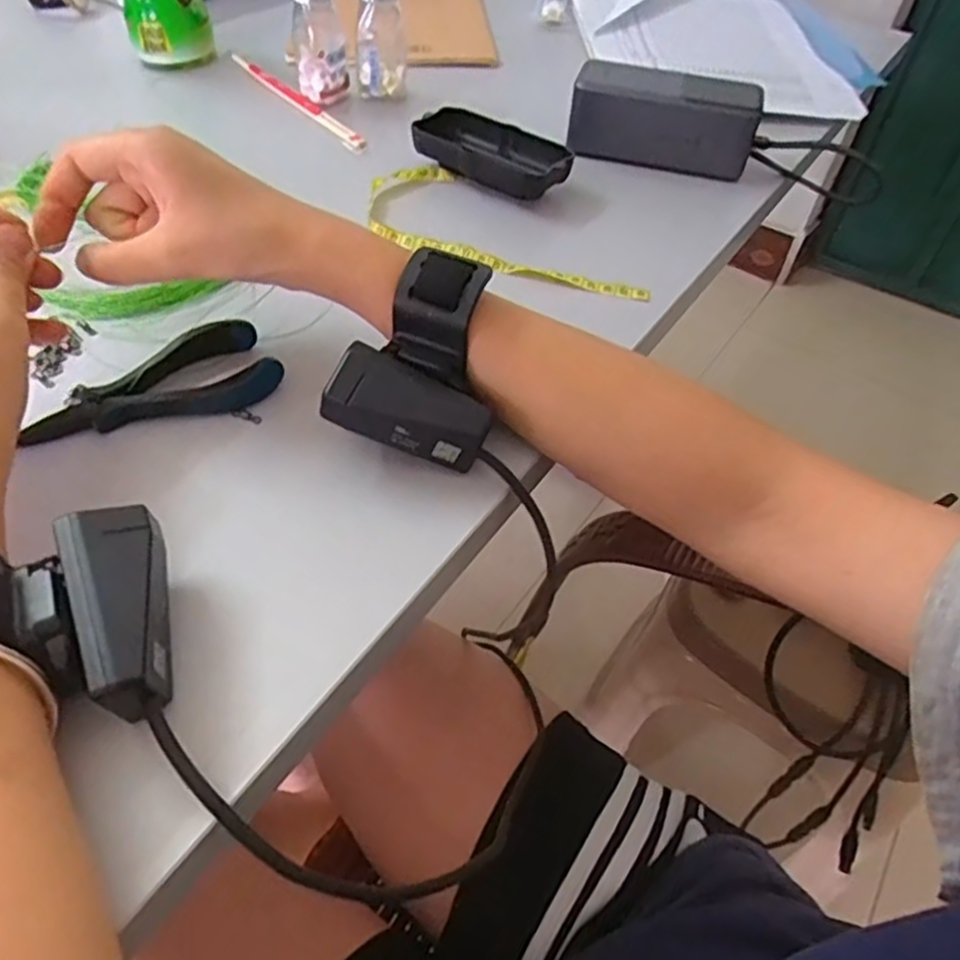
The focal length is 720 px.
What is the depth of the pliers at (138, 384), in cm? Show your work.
Edges: (23, 429), (277, 387)
Real span across the line of sight ~ 12.1 cm
Span in the image = sqrt((277 - 23)**2 + (429 - 387)**2) = 257 px
Distance from the camera = focal length * real span / span in the image = 720 * 12.1 / 257 = 33.9 cm
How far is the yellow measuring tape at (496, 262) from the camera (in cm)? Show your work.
Edges: (388, 173), (645, 301)
Real span across the line of sight ~ 18.1 cm
Span in the image = sqrt((645 - 388)**2 + (301 - 173)**2) = 287 px
Distance from the camera = focal length * real span / span in the image = 720 * 18.1 / 287 = 45.4 cm
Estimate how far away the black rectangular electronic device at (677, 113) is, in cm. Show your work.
Edges: (570, 106), (755, 135)
Real span across the line of sight ~ 13.2 cm
Span in the image = sqrt((755 - 570)**2 + (135 - 106)**2) = 187 px
Distance from the camera = focal length * real span / span in the image = 720 * 13.2 / 187 = 50.8 cm
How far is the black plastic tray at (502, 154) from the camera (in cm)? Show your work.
Edges: (412, 122), (563, 182)
Real span across the line of sight ~ 11.1 cm
Span in the image = sqrt((563 - 412)**2 + (182 - 122)**2) = 162 px
Distance from the camera = focal length * real span / span in the image = 720 * 11.1 / 162 = 49.3 cm
